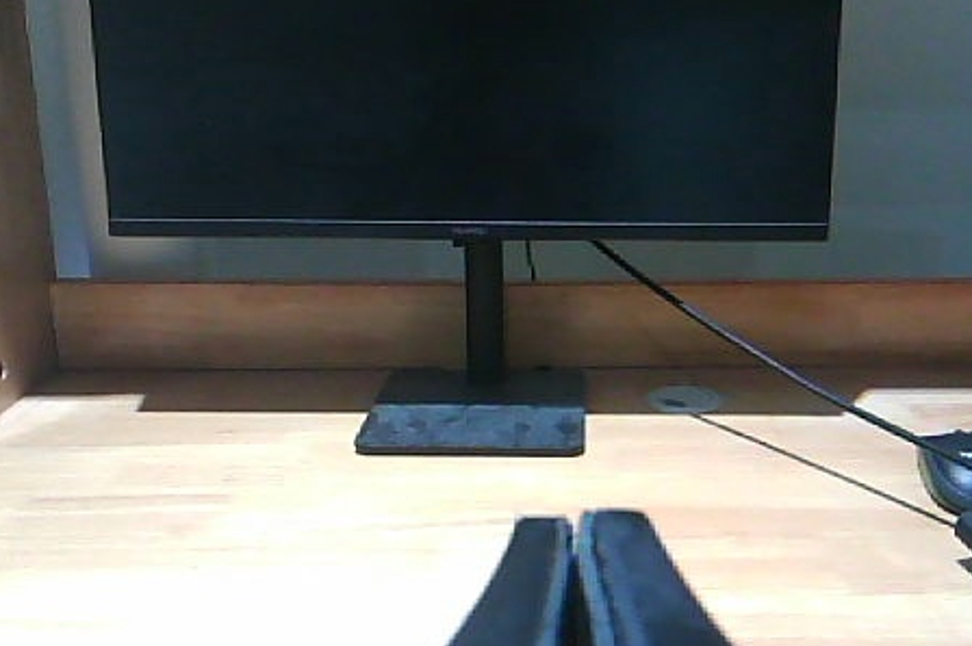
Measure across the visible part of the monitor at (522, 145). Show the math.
True size ≈ 55.8 cm
Endpoints: (103, 145), (834, 145)
Size in pixels = 834 − 103 = 731 px
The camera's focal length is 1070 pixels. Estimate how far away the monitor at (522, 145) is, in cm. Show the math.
Distance from the camera = focal length × true size / size in pixels = 1070 × 55.8 / 731 = 81.7 cm
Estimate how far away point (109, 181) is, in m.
0.82
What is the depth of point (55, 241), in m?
0.98
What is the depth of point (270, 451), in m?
0.81
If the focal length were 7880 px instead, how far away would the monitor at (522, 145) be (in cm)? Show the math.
Distance from the camera = focal length × true size / size in pixels = 7880 × 55.8 / 731 = 601.5 cm
